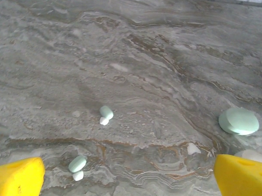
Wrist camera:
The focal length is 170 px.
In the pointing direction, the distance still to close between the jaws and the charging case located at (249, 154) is 12.0 centimetres.
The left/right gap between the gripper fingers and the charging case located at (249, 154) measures 17.7 centimetres right.
